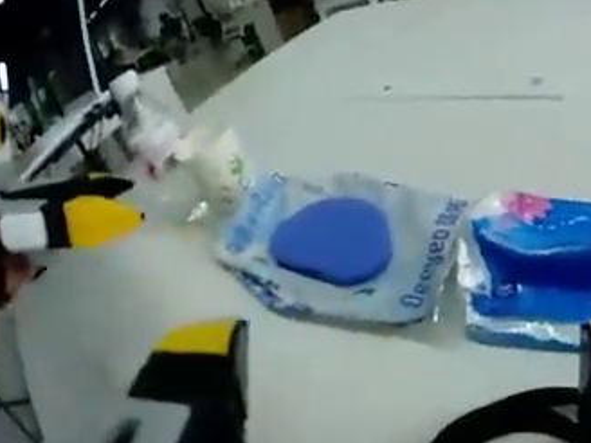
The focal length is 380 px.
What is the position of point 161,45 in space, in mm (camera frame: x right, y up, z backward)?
(-2251, 2529, -5179)

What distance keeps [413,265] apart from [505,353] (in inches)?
3.24

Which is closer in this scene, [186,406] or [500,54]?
[186,406]

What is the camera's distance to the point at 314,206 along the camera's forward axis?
0.325 meters

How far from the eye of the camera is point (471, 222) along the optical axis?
8.13 inches

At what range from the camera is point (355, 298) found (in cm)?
23.8

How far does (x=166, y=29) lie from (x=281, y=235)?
233.85 inches

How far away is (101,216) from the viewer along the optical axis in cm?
21.3

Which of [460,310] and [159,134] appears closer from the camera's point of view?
[460,310]

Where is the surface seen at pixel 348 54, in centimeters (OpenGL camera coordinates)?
(9.0, 31.3, -66.0)

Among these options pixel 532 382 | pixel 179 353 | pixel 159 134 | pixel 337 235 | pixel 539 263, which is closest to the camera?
pixel 179 353

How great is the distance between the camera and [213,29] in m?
5.175

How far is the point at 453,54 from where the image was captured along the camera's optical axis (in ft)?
1.559

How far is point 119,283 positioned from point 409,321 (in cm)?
34.7

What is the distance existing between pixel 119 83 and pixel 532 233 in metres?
0.395

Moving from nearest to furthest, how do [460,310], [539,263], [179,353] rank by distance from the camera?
[179,353]
[539,263]
[460,310]

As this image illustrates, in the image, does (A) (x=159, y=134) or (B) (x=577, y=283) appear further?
(A) (x=159, y=134)

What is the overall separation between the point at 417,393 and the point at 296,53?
0.816 m

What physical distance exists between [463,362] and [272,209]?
220mm

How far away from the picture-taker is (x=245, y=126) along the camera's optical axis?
58.6 cm

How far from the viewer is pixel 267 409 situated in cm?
22.1

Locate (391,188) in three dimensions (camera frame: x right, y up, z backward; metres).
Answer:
(0.077, 0.026, -0.294)

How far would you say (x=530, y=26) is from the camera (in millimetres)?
450
